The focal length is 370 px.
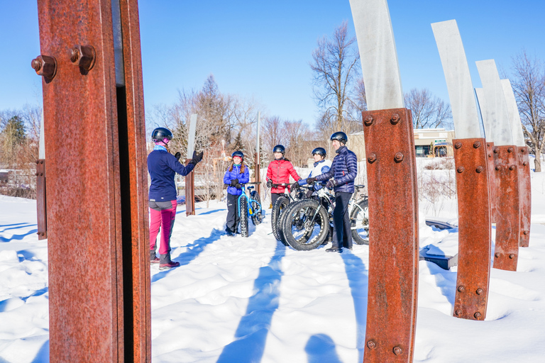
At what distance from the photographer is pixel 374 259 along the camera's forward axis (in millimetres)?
1518

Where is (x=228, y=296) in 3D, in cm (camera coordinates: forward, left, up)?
(351, 42, -110)

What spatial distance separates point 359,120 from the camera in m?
29.2

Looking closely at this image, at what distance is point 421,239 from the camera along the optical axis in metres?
6.52

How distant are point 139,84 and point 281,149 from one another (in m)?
7.29

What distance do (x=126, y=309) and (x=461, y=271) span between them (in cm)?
239

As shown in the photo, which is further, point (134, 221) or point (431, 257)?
point (431, 257)

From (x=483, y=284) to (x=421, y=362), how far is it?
0.89 meters

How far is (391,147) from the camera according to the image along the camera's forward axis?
4.76 ft

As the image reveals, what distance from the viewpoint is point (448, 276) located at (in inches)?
144

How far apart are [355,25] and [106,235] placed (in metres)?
1.28

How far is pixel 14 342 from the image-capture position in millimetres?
2385

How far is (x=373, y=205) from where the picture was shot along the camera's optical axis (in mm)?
1499

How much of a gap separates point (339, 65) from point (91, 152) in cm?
2825

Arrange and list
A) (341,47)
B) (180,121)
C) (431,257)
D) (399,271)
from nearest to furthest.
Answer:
1. (399,271)
2. (431,257)
3. (341,47)
4. (180,121)

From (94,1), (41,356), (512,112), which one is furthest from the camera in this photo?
(512,112)

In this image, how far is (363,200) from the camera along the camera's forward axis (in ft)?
23.5

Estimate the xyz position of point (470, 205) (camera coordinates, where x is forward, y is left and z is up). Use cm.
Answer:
(256, -138, -17)

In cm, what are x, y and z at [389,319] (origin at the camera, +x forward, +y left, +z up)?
(148, -47, -56)

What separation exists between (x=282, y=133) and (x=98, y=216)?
4830cm

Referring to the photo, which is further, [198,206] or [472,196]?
[198,206]

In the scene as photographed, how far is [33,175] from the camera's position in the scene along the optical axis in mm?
18016

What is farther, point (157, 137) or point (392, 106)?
point (157, 137)
